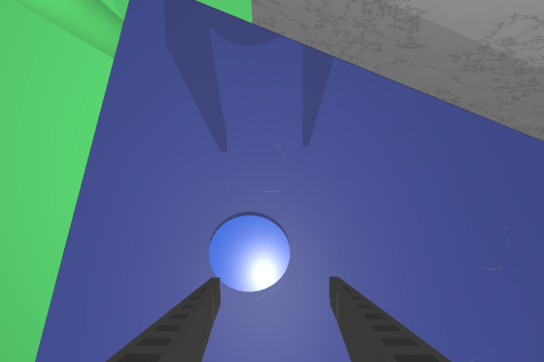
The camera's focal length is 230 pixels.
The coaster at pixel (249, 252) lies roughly 10.9 cm from the fingertips.
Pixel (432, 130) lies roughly 22.2 cm from the fingertips.
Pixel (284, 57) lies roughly 19.8 cm from the fingertips.
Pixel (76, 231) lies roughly 22.3 cm from the fingertips.
